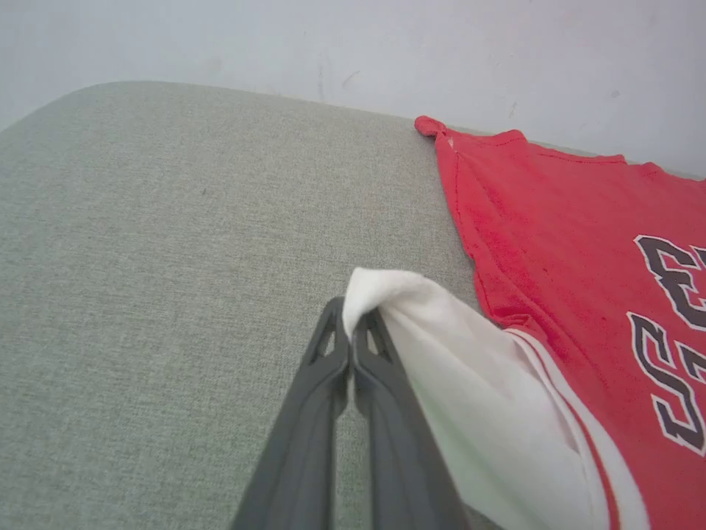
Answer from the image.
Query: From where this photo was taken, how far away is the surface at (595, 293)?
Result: 0.206 m
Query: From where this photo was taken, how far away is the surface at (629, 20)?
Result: 0.409 m
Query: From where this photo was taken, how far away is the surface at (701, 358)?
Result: 0.179 m
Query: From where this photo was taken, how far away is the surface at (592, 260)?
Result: 0.229 m
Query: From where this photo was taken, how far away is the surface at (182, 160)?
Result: 0.283 m
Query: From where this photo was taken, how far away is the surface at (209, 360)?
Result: 0.166 m
